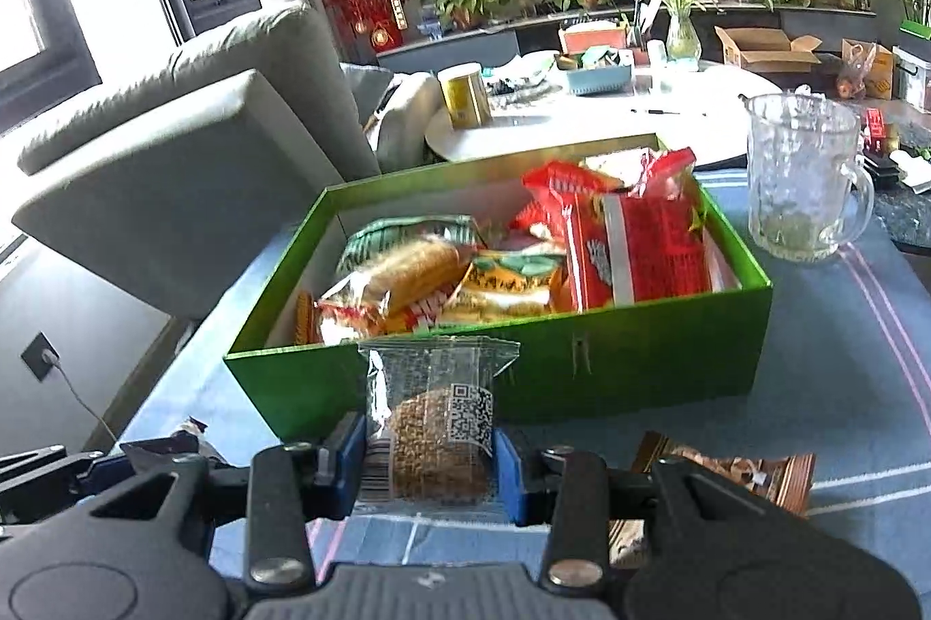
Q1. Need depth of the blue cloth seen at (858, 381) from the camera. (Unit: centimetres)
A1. I'd estimate 18.9 centimetres.

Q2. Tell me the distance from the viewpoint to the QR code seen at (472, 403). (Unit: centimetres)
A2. Approximately 12.3 centimetres.

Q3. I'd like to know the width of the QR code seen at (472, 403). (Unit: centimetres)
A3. About 1.1 centimetres, judging by the image.

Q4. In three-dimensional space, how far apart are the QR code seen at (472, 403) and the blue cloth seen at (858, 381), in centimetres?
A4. roughly 22.2 centimetres

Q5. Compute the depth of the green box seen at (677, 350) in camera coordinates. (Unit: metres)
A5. Close to 0.202 metres.

